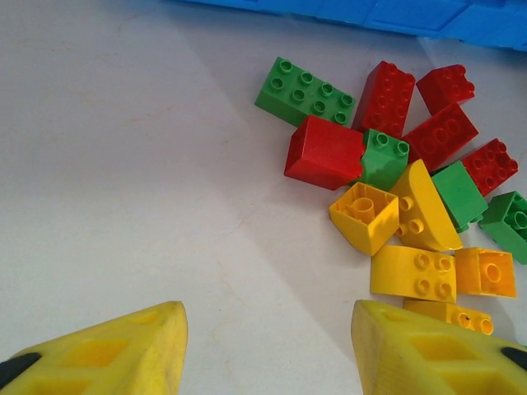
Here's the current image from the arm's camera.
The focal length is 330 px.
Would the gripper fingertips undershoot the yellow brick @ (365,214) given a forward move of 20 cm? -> no
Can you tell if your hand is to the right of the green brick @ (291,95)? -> no
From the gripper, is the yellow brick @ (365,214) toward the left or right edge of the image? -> right
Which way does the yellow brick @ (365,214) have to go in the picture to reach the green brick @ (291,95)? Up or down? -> up
